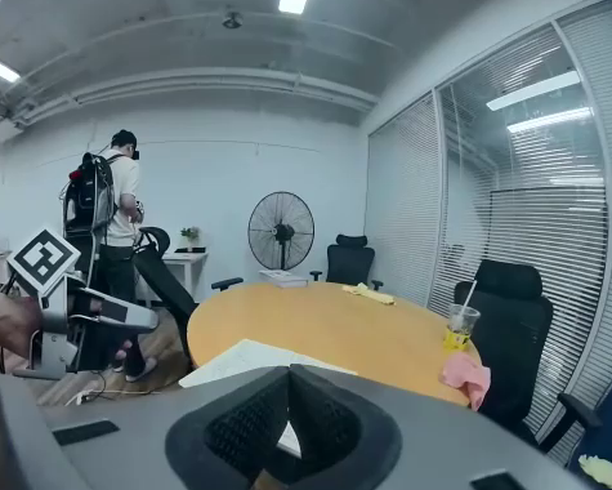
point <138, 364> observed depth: 88 centimeters.
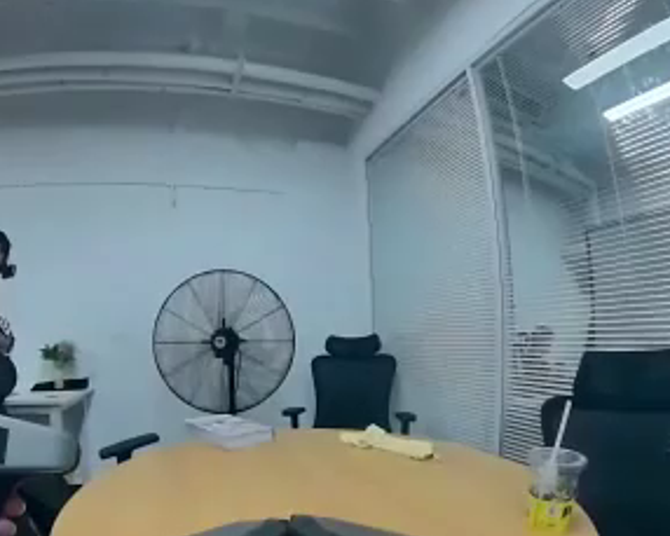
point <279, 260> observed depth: 250 centimeters.
